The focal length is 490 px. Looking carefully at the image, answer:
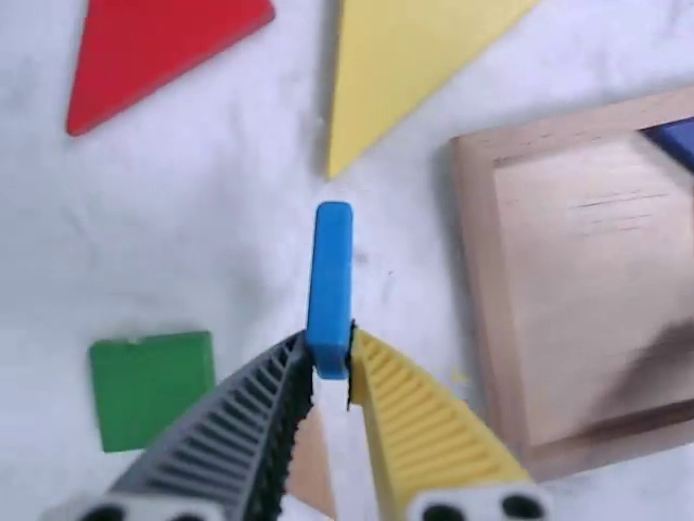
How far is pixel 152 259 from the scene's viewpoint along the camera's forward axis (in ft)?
0.497

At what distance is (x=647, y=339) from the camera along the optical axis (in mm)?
169

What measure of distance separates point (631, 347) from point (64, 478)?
19.5 centimetres

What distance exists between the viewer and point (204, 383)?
0.496 feet

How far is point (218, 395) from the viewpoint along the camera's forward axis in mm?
100

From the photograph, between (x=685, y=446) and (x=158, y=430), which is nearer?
(x=158, y=430)

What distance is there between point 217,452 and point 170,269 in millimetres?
80

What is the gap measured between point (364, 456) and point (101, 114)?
13.4 cm

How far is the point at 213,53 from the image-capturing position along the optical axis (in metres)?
0.139

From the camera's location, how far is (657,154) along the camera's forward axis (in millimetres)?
158

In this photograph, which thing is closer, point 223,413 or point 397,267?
point 223,413

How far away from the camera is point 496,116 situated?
0.501 ft

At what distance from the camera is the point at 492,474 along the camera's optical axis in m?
0.082

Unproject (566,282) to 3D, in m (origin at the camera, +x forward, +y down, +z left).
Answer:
(0.163, 0.007, -0.073)

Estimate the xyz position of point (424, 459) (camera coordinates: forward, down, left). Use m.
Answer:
(0.086, 0.035, -0.014)

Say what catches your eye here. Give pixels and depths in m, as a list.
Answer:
- tray (475, 271): 0.157 m

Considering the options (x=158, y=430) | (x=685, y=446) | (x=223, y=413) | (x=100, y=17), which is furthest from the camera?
(x=685, y=446)

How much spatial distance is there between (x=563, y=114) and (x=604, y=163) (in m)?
0.024
